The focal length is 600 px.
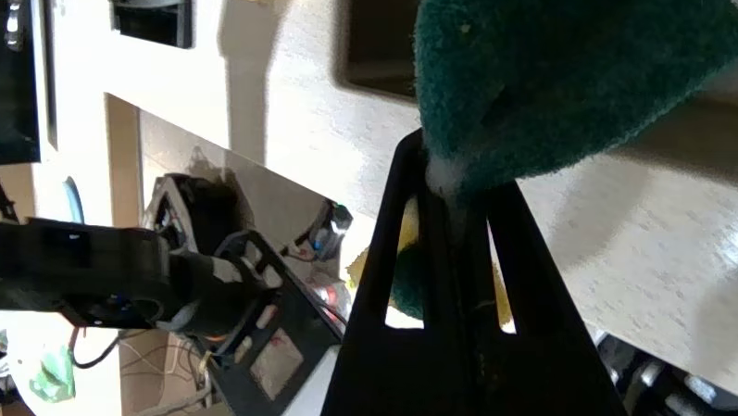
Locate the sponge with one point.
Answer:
(564,26)

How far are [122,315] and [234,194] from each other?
6.719 feet

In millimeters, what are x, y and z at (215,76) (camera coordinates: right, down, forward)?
(-173, -148, 671)

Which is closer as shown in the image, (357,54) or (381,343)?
(381,343)

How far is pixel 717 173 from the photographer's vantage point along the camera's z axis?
274 millimetres

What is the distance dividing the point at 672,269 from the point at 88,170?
3.921 feet

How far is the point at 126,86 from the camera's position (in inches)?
36.58

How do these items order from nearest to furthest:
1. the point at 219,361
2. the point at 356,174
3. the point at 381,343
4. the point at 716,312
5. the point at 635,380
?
the point at 381,343 < the point at 716,312 < the point at 356,174 < the point at 219,361 < the point at 635,380

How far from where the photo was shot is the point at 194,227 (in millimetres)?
2448

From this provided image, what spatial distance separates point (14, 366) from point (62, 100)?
29.15 inches

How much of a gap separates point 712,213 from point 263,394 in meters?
0.494

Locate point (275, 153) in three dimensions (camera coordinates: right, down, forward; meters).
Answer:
(-0.092, -0.054, 0.588)

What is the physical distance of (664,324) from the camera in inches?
11.90

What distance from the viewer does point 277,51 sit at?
22.22 inches

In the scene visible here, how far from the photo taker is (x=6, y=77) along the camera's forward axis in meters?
1.228

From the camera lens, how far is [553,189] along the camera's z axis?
0.344 metres

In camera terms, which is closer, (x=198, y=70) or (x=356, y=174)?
(x=356, y=174)

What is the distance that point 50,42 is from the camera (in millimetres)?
1237
